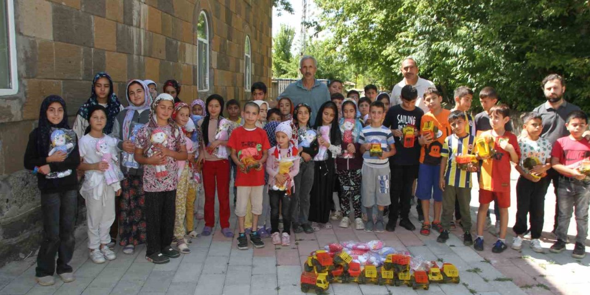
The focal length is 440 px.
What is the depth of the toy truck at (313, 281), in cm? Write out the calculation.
Opposite edges: (300, 282), (329, 282)
Actual size: about 24.2 cm
Size in the image = 329 - 300 = 29 px
Distance = focal length * actual size / size in the image = 440 * 24.2 / 29 = 367.2 cm
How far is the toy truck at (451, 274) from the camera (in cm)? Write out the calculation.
Opposite edges: (450, 263), (450, 283)
Actual size: about 17.4 cm
Size in the image = 283 - 263 = 20 px
Distance = focal length * actual size / size in the image = 440 * 17.4 / 20 = 382.8 cm
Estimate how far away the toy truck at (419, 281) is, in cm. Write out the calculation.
Opposite edges: (420, 270), (420, 288)
Actual size: about 15.9 cm
Size in the image = 288 - 270 = 18 px
Distance = focal length * actual size / size in the image = 440 * 15.9 / 18 = 388.7 cm
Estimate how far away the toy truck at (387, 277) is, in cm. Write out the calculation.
Opposite edges: (383, 266), (383, 284)
Actual size: about 15.8 cm
Size in the image = 284 - 266 = 18 px
Distance = focal length * actual size / size in the image = 440 * 15.8 / 18 = 386.2 cm
